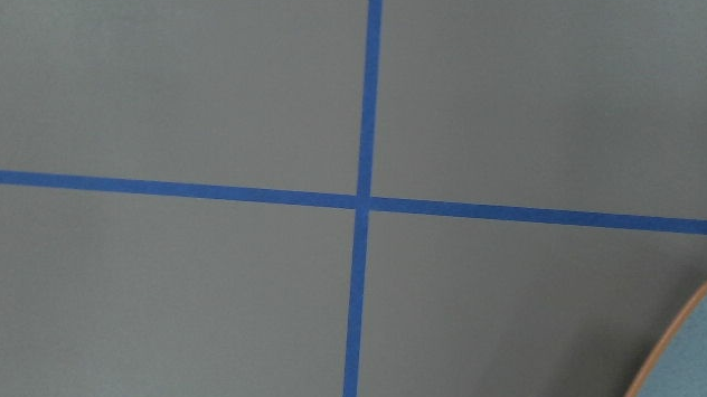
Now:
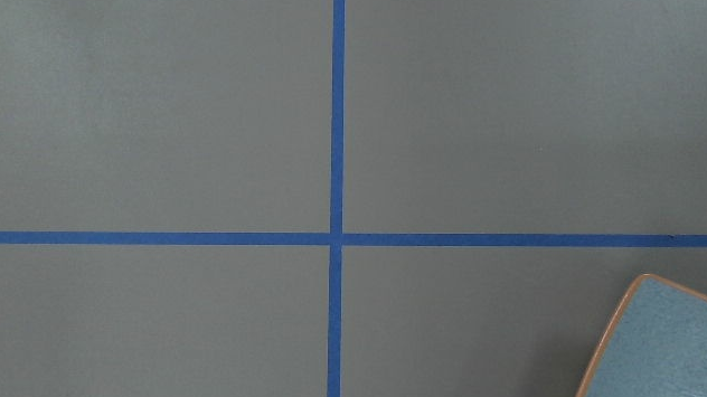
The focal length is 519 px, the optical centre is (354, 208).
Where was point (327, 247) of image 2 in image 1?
[352, 211]
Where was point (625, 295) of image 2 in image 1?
[693, 297]
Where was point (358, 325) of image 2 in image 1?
[382, 300]
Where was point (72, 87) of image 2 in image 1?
[65, 7]
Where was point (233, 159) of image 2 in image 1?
[250, 103]
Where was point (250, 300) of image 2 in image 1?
[264, 264]
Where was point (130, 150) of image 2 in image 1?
[133, 86]
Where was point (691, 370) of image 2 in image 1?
out of view
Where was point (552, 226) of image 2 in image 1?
[608, 204]
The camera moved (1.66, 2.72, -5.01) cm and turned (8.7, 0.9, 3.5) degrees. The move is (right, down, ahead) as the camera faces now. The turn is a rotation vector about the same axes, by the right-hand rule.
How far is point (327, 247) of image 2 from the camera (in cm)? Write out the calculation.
In image 1: (352, 211)
Lens distortion: small
Corrected for the turn = (352, 211) rotated by (-8.7, -0.9, -3.5) degrees = (346, 291)
Disparity in y = 291 - 247 = 44 px
Pixels from centre = 291 - 208 = 83 px
Depth = (focal length · move down - pixels from centre · move ahead) / disparity = (519 · 2.72 - 83 · (-5.01)) / 44 = (1411.68 - (-415.83)) / 44 = 1827.51 / 44 = 41.5 cm
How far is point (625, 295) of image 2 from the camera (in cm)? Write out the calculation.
In image 1: (693, 297)
Lens distortion: small
Corrected for the turn = (693, 297) rotated by (-8.7, -0.9, -3.5) degrees = (701, 358)
Disparity in x = 701 - 625 = 76 px
Pixels from centre = 701 - 354 = 347 px
Depth = (focal length · move right - pixels from centre · move ahead) / disparity = (519 · 1.66 - 347 · (-5.01)) / 76 = (861.54 - (-1738.47)) / 76 = 2600.01 / 76 = 34.2 cm
